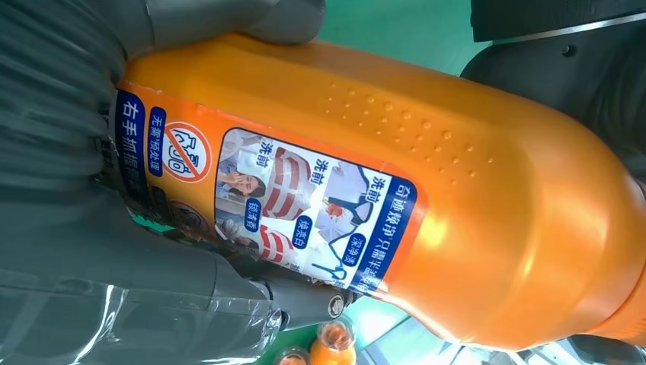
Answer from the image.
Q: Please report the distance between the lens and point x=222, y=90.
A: Point x=222, y=90 sits about 9.3 centimeters away.
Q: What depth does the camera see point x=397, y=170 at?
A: It's 8.7 centimeters away.
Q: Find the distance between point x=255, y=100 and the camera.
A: Estimated at 9.2 centimeters.
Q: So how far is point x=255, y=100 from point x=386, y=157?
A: Estimated: 4.0 centimeters.
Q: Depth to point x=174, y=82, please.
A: Roughly 9.4 centimeters from the viewpoint.
